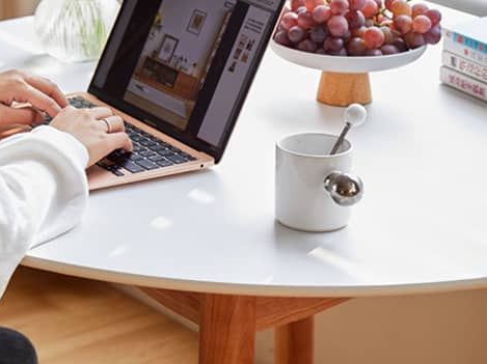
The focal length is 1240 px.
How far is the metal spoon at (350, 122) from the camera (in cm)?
128.4
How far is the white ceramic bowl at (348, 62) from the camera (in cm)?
156.0
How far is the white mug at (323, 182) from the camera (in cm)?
126.4
